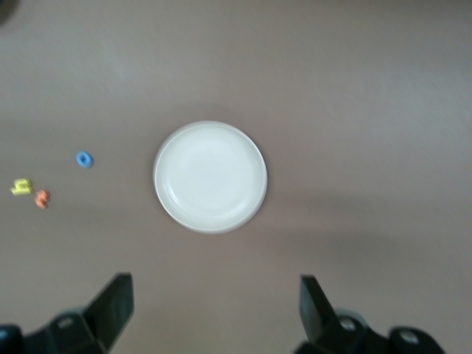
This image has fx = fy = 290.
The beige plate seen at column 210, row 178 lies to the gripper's left.
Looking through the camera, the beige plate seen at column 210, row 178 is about 527 mm away.
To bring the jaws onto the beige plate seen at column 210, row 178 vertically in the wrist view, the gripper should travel 17 mm up.
